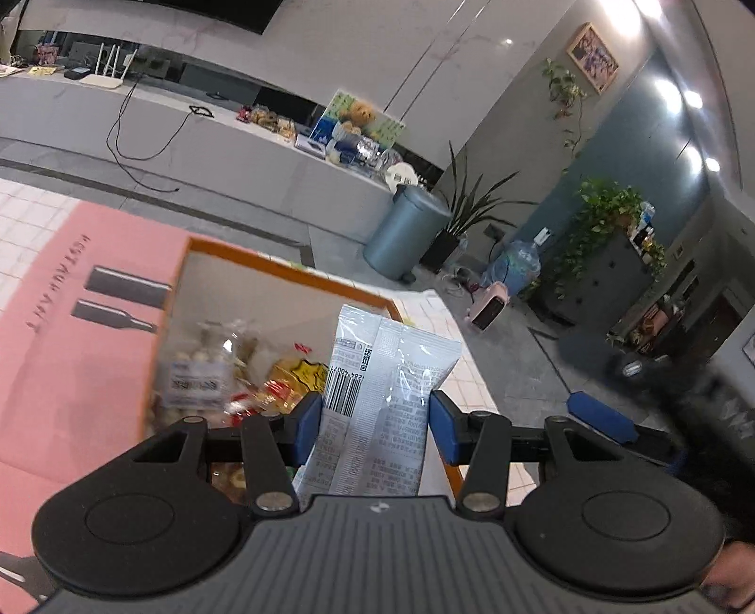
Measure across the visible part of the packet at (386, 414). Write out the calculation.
Physical span ≈ 3.1 cm
Opposite edges: (357, 405), (427, 427)
Apparent span = √((427 − 357)² + (427 − 405)²) = 73 px
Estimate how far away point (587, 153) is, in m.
1.939
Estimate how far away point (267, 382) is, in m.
0.315
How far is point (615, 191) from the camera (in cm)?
210.7
